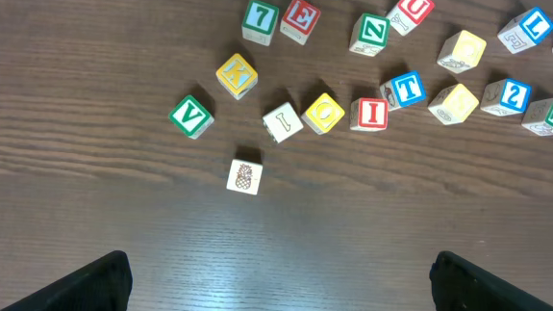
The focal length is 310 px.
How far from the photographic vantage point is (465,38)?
1.055 feet

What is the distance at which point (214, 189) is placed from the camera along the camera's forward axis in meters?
0.332

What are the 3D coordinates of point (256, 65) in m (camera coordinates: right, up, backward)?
(-0.022, 0.096, -0.336)

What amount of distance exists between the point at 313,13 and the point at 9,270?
40.2 centimetres

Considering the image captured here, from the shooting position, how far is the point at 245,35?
32.4 cm

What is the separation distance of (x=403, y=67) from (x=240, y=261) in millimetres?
278

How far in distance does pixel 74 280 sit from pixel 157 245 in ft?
0.893

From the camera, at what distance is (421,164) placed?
349 millimetres

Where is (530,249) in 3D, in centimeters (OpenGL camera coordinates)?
(29.6, -11.0, -35.7)

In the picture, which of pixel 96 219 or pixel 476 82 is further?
pixel 476 82

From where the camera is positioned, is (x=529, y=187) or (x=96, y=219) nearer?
(x=96, y=219)

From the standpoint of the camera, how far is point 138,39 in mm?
328

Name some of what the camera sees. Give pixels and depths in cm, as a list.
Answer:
- pineapple block (244, 176): 30.4 cm

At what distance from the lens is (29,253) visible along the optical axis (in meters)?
0.317

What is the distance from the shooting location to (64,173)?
321 mm

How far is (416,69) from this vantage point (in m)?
0.349

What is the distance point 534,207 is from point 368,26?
28.5 cm
